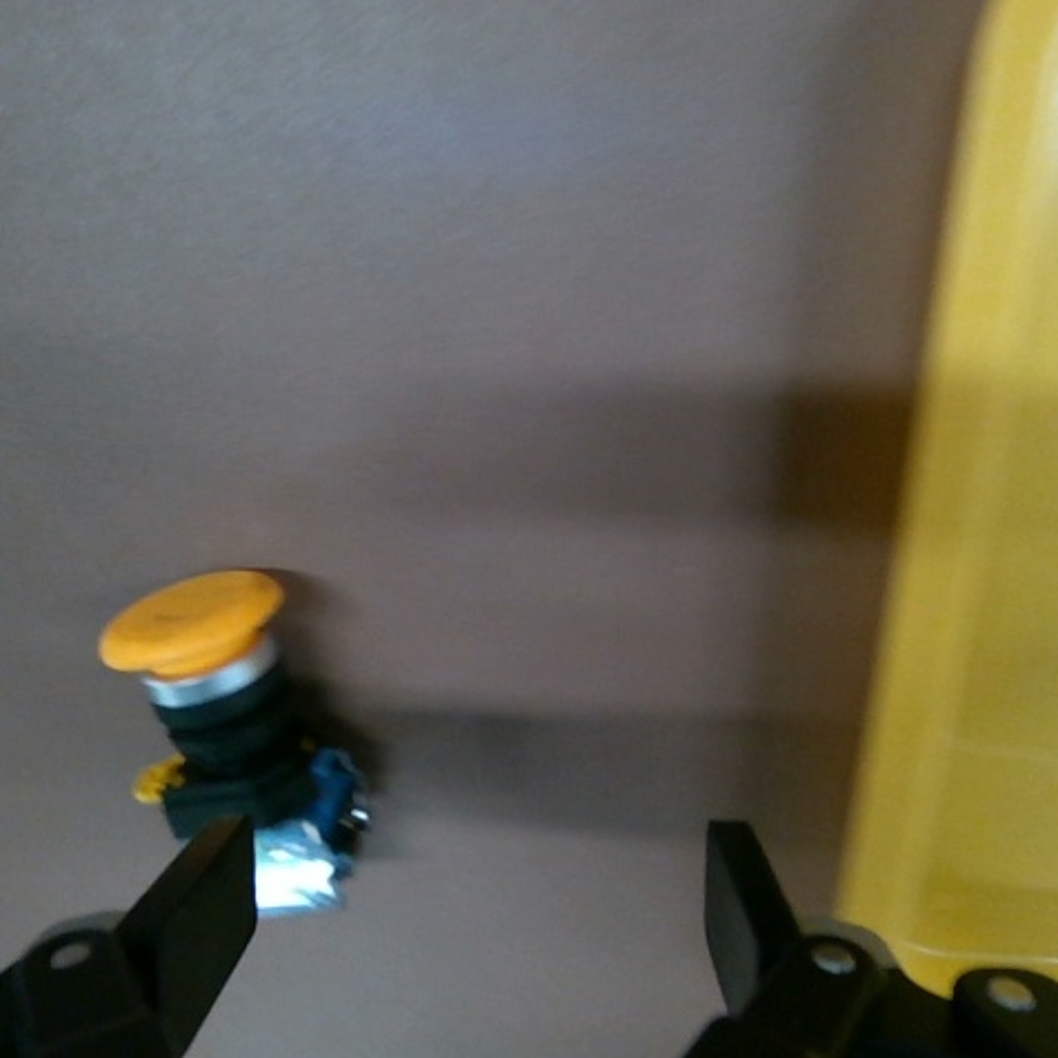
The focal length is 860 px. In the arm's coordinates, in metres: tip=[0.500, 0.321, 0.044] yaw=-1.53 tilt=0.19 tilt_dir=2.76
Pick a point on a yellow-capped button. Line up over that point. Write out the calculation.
Yellow-capped button: pixel (192, 627)
Spot straight below the gripper: (515, 723)
Error right in the image ≈ -0.064 m
Error up in the image ≈ 0.037 m
Image right, in the arm's axes = (cos(yaw), sin(yaw)) = (cos(-1.53), sin(-1.53)) = (0.041, -0.999)
Image up, in the arm's axes = (-sin(yaw), cos(yaw)) = (0.999, 0.041)
Move = error right × image right + error up × image up = -0.064 × (0.041, -0.999) + 0.037 × (0.999, 0.041) = (0.034, 0.065) m
Target = tip + move = (0.500, 0.321) + (0.034, 0.065) = (0.534, 0.386) m
Distance to move = √(0.034² + 0.065²) = 0.073 m
Already lined up (within 0.02 m)? 0.073 ≥ 0.02, so no
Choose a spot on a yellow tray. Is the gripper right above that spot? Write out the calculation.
Yellow tray: pixel (1056, 790)
Spot straight below the gripper: (515, 723)
Error right in the image ≈ 0.130 m
Error up in the image ≈ -0.013 m
Image right, in the arm's axes = (cos(yaw), sin(yaw)) = (cos(-1.53), sin(-1.53)) = (0.041, -0.999)
Image up, in the arm's axes = (-sin(yaw), cos(yaw)) = (0.999, 0.041)
Move = error right × image right + error up × image up = 0.130 × (0.041, -0.999) + (-0.013) × (0.999, 0.041) = (-0.008, -0.130) m
Target = tip + move = (0.500, 0.321) + (-0.008, -0.130) = (0.492, 0.191) m
Distance to move = √((-0.008)² + (-0.130)²) = 0.130 m
Lined up (within 0.02 m)? 0.130 ≥ 0.02, so no
